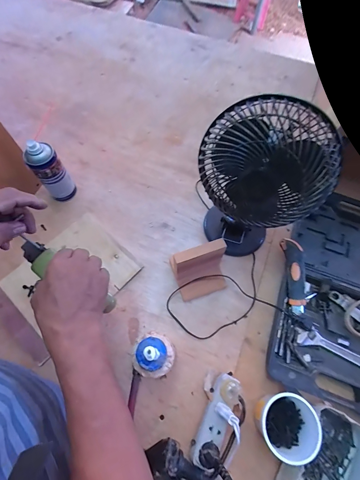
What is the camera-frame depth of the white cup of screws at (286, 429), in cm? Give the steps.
Edge pixels: (288, 392), (288, 465)
Physical size parallel to the image plane ≈ 12.7 cm
Size in the image = 465 - 392 = 73 px
Focal length ≈ 250 px
Depth = focal length * physical size / size in the image = 250 * 12.7 / 73 = 43.5 cm
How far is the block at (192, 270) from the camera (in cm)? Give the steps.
Edge pixels: (170, 265), (226, 246)
Physical size parallel to the image plane ≈ 12.1 cm
Size in the image = sqrt((226 - 170)^2 + (265 - 246)^2) = 59 px
Depth = focal length * physical size / size in the image = 250 * 12.1 / 59 = 51.3 cm
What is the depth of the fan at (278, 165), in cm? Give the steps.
Edge pixels: (254, 95), (253, 252)
Physical size parallel to the image plane ≈ 30.0 cm
Size in the image = sqrt((254 - 253)^2 + (252 - 95)^2) = 157 px
Depth = focal length * physical size / size in the image = 250 * 30.0 / 157 = 47.8 cm
